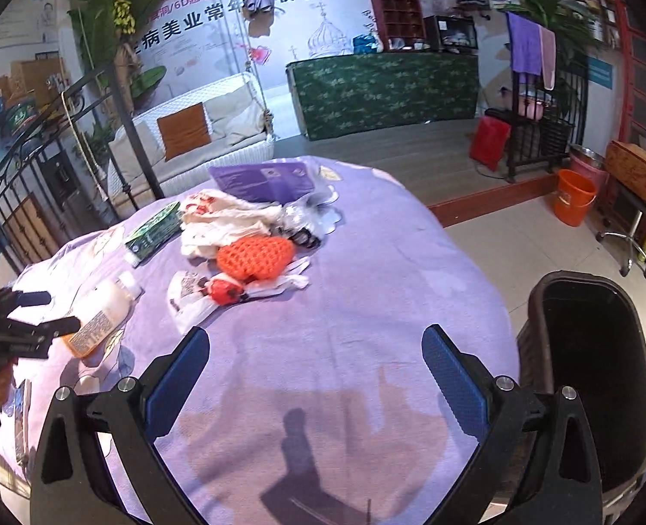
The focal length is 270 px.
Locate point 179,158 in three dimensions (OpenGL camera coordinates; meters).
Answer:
(-0.923, 0.670, -1.441)

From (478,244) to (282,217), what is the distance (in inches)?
43.52

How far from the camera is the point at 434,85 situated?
189.3cm

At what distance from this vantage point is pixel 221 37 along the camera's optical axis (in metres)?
1.61

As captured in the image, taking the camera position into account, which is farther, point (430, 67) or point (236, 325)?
point (430, 67)

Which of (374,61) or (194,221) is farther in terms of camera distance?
(374,61)

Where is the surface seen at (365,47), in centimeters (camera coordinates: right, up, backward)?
(41.1, 198.0, -184.3)

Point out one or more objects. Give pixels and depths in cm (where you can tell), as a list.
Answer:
- cloth (337, 343): 20.4 cm
- dark trash bin (592, 365)
- green counter (385, 93): 190.3 cm
- orange bucket (575, 196)
- white sofa (240, 155): 125.5 cm
- pouch (255, 257): 25.6 cm

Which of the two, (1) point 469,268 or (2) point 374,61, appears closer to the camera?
(1) point 469,268

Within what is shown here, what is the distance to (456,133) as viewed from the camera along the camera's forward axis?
5.985 ft

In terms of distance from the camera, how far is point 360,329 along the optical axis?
0.21 metres

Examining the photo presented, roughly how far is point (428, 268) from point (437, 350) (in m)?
0.15

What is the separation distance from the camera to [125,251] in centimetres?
38.3

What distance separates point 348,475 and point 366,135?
227.7 cm

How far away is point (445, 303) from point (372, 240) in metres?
0.12

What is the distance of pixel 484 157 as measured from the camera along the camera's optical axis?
1334 millimetres

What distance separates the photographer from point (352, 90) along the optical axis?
73.23 inches

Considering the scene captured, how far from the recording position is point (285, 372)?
191 mm
